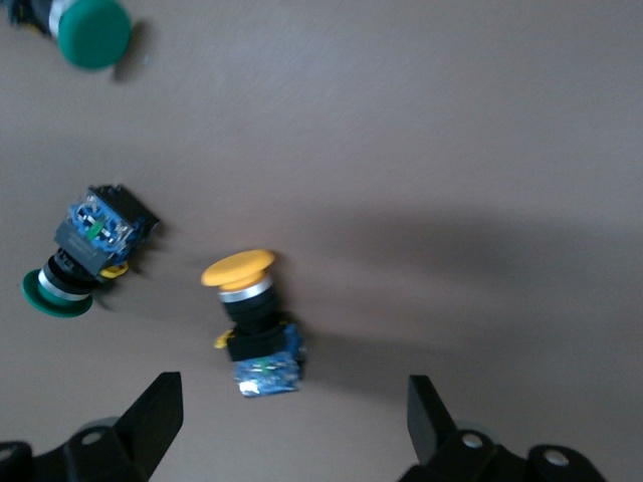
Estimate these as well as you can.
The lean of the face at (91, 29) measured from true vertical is 8 deg.
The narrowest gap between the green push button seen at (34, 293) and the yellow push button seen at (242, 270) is 0.087 m.
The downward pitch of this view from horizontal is 74 deg.
